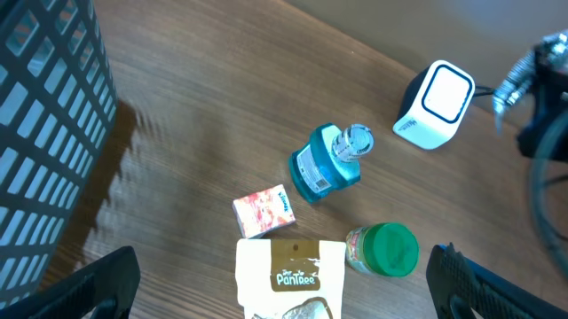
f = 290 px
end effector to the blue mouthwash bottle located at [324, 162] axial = 8.5 inches
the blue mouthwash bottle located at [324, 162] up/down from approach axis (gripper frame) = 2.8 inches down
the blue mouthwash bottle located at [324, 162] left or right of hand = right
